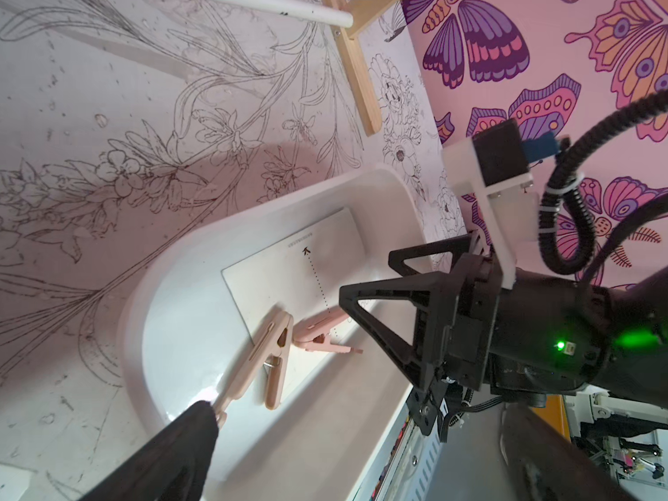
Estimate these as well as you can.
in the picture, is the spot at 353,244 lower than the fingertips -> No.
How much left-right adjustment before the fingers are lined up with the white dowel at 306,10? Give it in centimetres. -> Close to 5.0 centimetres to the left.
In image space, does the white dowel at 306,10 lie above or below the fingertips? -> In the 2D image, the white dowel at 306,10 is above the fingertips.
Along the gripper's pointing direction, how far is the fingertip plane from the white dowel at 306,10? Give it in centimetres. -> 27.0 centimetres or so.
